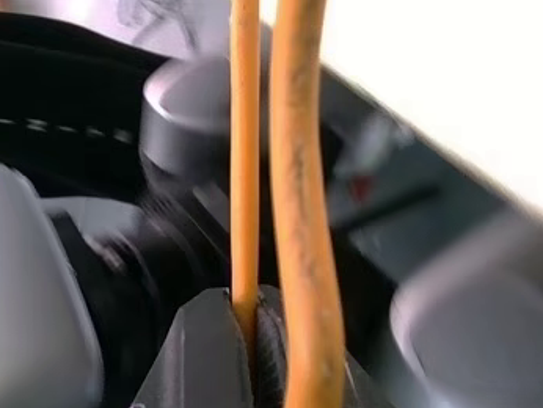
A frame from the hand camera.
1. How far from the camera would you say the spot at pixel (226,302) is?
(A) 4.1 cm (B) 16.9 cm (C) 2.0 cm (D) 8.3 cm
D
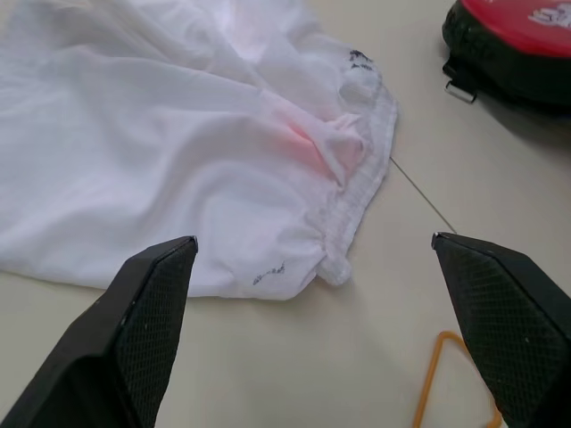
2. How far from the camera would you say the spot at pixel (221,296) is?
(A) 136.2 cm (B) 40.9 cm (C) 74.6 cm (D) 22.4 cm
D
